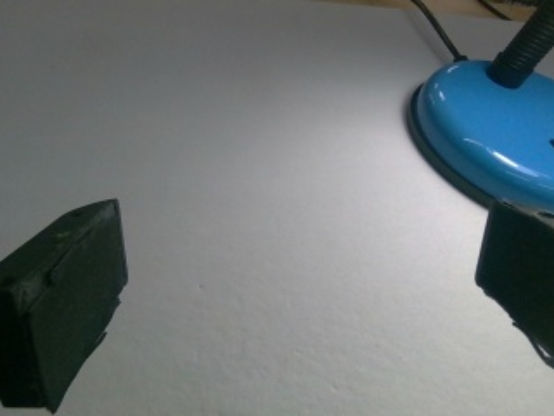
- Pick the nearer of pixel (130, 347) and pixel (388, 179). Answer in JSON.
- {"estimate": "pixel (130, 347)"}
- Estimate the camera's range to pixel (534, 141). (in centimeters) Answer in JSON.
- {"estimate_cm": 21.9}
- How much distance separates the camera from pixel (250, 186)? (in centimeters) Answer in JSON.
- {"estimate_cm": 18.8}
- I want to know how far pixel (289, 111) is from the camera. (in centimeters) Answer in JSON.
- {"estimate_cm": 23.4}
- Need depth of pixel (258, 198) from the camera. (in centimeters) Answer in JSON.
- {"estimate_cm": 18.4}
